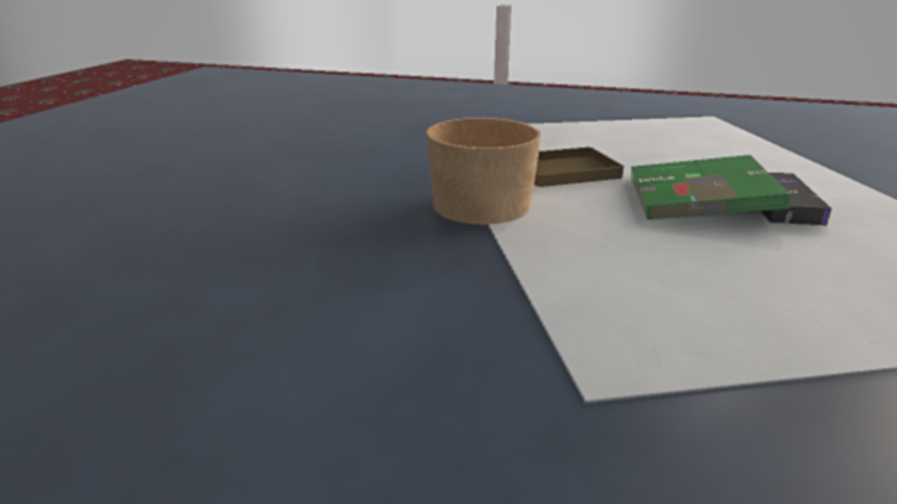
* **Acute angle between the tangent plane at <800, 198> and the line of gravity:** 90°
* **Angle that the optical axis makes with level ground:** 26°
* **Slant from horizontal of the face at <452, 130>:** 86°
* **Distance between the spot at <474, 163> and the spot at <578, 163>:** 16.2cm
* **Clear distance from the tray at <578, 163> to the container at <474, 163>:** 2.3cm
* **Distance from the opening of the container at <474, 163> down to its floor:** 4.9cm
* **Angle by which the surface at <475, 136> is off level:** 86°
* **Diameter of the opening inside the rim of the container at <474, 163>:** 7.2cm
